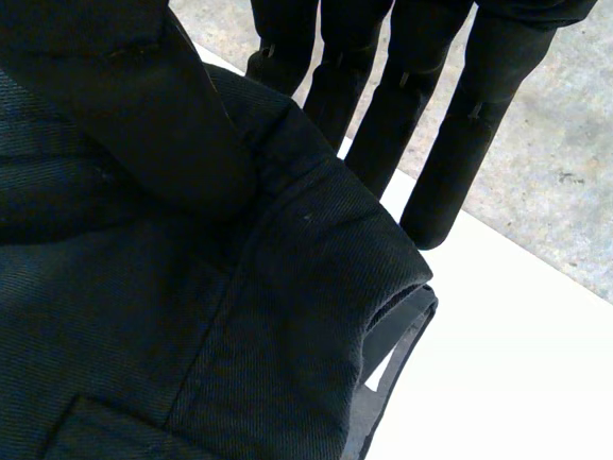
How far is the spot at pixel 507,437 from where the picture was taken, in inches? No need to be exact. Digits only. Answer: 14
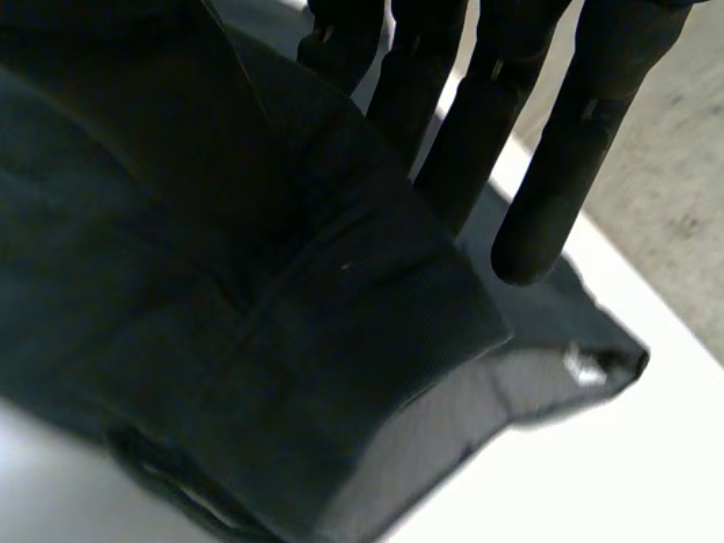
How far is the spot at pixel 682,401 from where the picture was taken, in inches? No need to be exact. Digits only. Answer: 19
